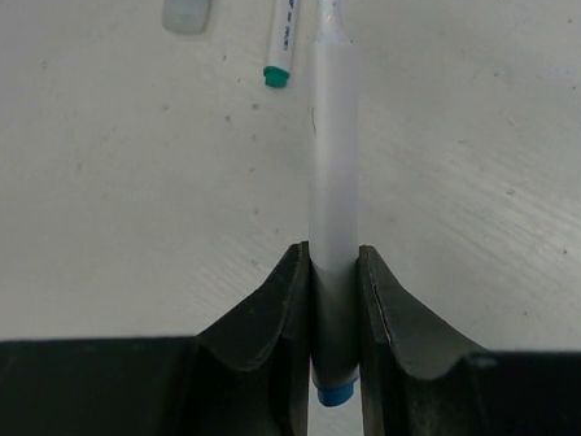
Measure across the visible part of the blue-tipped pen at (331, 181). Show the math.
True size ≈ 1.1 cm
Edge pixels: (311, 181), (357, 181)
Size in pixels = 357 - 311 = 46 px
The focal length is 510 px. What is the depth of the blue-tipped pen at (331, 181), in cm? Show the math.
Depth = focal length × true size / size in pixels = 510 × 1.1 / 46 = 12.2 cm
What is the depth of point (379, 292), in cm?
10.5
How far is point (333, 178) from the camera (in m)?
0.117
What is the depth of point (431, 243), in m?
0.221
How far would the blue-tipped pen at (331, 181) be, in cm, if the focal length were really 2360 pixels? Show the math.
Depth = focal length × true size / size in pixels = 2360 × 1.1 / 46 = 56.4 cm
